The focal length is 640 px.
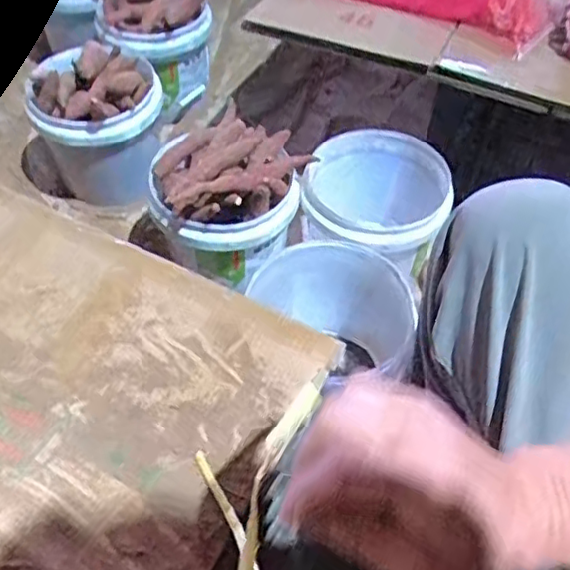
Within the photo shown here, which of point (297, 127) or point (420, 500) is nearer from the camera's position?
point (420, 500)

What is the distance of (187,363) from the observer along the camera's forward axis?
1.874 feet

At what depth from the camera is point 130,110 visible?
1.00 metres

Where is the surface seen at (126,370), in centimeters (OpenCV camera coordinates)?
(-14.1, 7.6, 56.8)

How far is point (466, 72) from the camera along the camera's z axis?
0.88 m

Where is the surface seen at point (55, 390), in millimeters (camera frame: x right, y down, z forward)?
(-199, 91, 554)

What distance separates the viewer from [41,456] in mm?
517

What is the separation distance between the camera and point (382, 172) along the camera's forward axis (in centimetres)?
101.4

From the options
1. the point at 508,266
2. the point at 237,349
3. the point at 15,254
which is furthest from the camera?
the point at 15,254

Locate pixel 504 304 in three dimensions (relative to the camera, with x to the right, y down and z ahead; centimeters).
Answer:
(15.7, 1.4, 45.4)

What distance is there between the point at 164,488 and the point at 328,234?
1.649 ft

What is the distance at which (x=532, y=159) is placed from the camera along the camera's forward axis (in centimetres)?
107.2

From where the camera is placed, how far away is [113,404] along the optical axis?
1.794ft

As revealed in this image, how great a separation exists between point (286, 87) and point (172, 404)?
44.58 inches

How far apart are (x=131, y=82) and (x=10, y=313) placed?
550 mm

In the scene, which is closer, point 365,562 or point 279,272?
point 365,562

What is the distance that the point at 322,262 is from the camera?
2.857ft

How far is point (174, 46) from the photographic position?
1.18 m

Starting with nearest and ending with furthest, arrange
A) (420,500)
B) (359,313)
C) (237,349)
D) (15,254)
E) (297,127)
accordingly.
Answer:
(420,500)
(237,349)
(15,254)
(359,313)
(297,127)

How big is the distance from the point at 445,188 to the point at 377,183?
134mm

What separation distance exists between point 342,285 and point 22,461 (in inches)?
19.07

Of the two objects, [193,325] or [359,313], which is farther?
[359,313]

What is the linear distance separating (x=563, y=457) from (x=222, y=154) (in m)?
0.63
